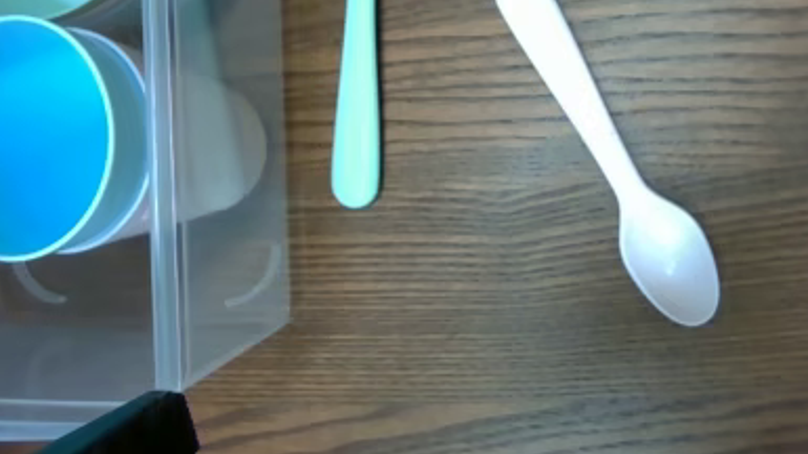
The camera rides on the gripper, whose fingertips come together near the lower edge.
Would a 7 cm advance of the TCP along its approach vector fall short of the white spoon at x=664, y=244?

yes

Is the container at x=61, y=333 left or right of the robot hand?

left

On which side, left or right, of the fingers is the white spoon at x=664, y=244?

right

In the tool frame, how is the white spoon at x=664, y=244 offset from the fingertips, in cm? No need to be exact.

right 6 cm / down 6 cm / forward 16 cm

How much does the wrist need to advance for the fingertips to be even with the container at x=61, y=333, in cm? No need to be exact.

20 cm

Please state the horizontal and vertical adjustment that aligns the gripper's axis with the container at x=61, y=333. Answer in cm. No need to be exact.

left 22 cm / down 13 cm

